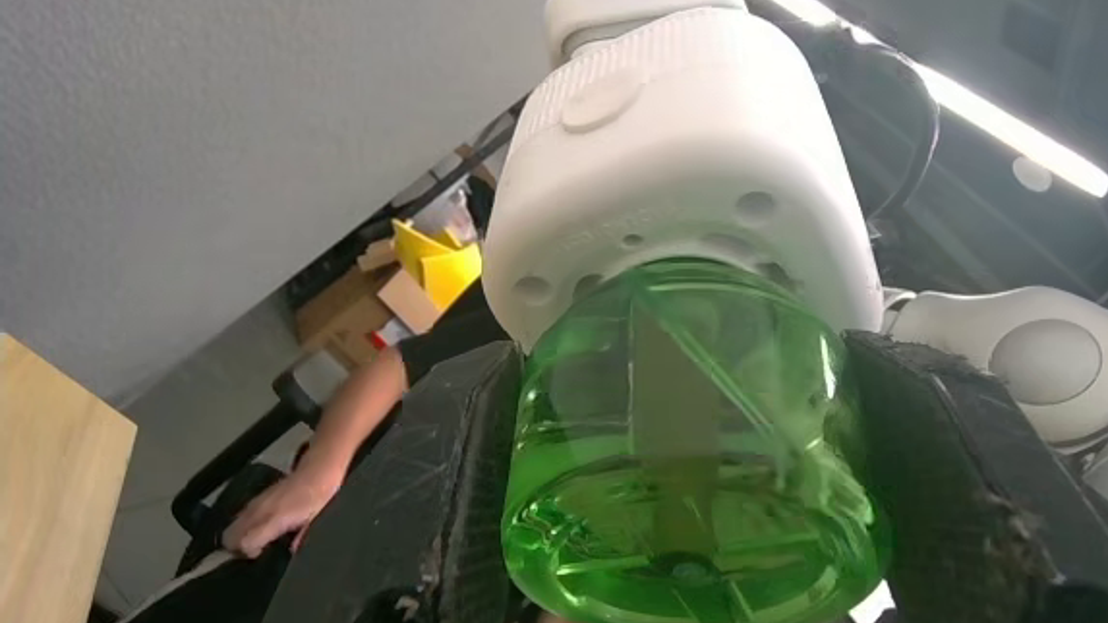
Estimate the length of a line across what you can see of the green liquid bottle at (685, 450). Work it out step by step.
Actual size ≈ 3.8 cm
Endpoints: (515, 450), (863, 450)
Size in the image = 863 − 515 = 348 px
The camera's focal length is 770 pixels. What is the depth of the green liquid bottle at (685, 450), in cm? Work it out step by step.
Depth = focal length × actual size / size in the image = 770 × 3.8 / 348 = 8.4 cm
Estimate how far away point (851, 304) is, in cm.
10.4
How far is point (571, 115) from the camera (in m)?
0.105
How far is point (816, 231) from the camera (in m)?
0.096
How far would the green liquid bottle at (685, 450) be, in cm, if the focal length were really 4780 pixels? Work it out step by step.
Depth = focal length × actual size / size in the image = 4780 × 3.8 / 348 = 52.2 cm
